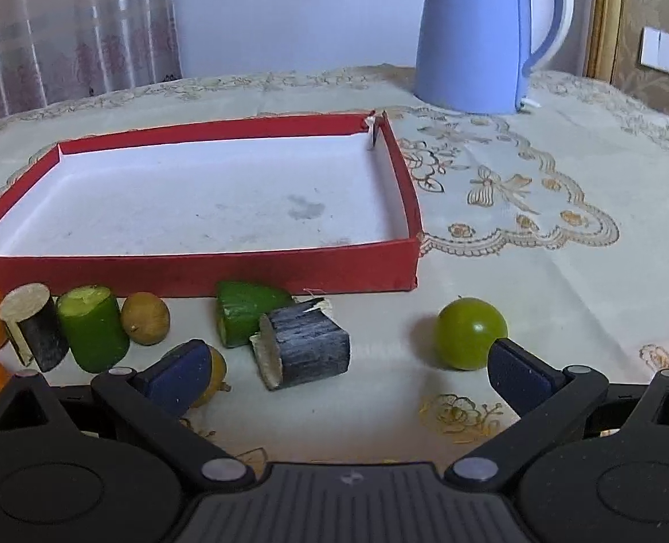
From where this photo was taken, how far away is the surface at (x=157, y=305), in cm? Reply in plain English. In this image, the depth of the surface at (x=157, y=305) is roughly 20.1 cm.
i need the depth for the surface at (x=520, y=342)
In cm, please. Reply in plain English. The surface at (x=520, y=342) appears at a camera distance of 20.2 cm.
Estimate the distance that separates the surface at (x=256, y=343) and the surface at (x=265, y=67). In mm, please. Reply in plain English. In the real scene, the surface at (x=256, y=343) and the surface at (x=265, y=67) are separated by 1193 mm, point to point.
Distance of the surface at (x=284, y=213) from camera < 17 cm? No
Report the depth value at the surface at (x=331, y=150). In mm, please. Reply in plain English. In this image, the depth of the surface at (x=331, y=150) is roughly 366 mm.
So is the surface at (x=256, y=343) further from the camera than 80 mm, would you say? Yes
